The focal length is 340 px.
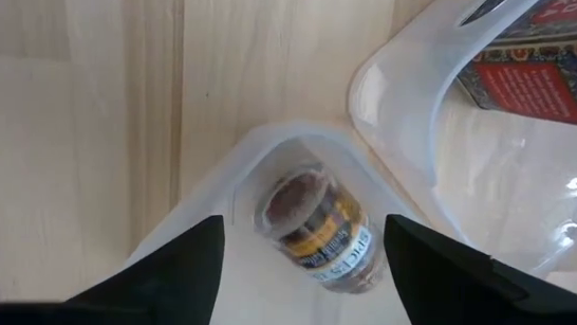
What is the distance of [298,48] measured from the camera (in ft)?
0.519

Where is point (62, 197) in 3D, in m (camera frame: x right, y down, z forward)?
(-0.108, 0.017, 0.157)

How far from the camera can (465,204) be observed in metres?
0.196

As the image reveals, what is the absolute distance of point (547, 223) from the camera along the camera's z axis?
0.211 metres

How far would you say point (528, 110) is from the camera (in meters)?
0.142

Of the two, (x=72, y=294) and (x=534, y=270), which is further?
(x=534, y=270)

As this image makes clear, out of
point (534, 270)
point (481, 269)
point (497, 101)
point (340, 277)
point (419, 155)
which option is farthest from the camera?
point (534, 270)

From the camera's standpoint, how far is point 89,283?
170 millimetres

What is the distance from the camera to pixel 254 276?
185mm

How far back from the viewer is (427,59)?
167mm

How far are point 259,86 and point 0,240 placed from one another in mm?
146

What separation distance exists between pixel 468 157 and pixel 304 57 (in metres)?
0.105

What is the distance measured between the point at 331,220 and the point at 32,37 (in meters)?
0.143

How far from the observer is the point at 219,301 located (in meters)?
0.185

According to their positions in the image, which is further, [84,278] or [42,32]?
[84,278]

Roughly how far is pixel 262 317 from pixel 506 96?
0.538 ft

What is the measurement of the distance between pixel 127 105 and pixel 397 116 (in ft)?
0.426

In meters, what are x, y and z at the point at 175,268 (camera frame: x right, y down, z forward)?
(-0.023, 0.021, 0.068)

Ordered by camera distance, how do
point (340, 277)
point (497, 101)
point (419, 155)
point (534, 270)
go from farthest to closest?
point (534, 270) → point (419, 155) → point (497, 101) → point (340, 277)

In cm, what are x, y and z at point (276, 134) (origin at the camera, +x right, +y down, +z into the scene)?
(-0.6, -1.3, 16.6)

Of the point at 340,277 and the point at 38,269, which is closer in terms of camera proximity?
the point at 340,277

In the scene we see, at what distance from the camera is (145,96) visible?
151 millimetres

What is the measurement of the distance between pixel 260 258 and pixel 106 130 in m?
0.100
